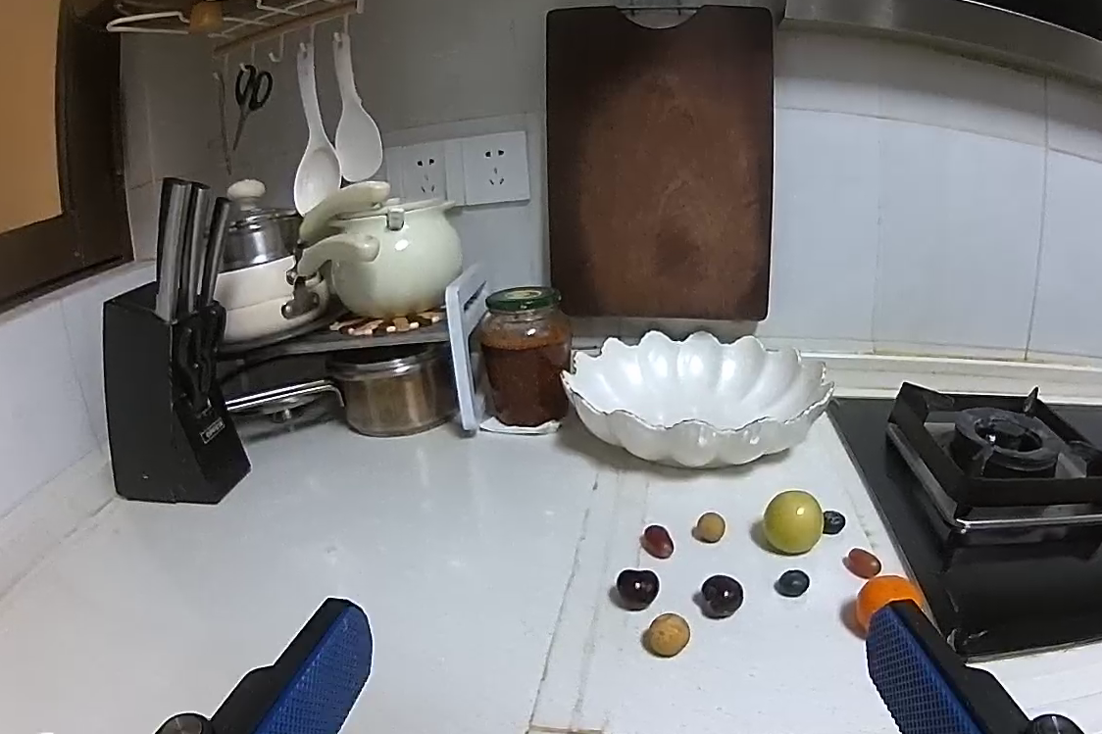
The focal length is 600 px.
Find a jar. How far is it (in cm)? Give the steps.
Position in the image: (525, 355)
Edge pixels: (525, 286), (525, 429)
Size in pixels = 429 - 286 = 143 px
Real size ≈ 15.8 cm
Distance from the camera = focal length × real size / size in pixels = 600 × 15.8 / 143 = 66.3 cm
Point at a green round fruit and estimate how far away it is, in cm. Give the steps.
Position in the image: (793, 521)
Edge pixels: (792, 490), (792, 555)
Size in pixels = 555 - 490 = 65 px
Real size ≈ 4.9 cm
Distance from the camera = focal length × real size / size in pixels = 600 × 4.9 / 65 = 45.2 cm
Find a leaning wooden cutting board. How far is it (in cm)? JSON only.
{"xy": [661, 169], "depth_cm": 65.7}
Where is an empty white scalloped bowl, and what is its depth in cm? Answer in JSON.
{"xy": [697, 394], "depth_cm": 72.6}
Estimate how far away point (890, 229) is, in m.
0.683
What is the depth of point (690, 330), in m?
0.766
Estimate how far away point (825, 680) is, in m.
0.330
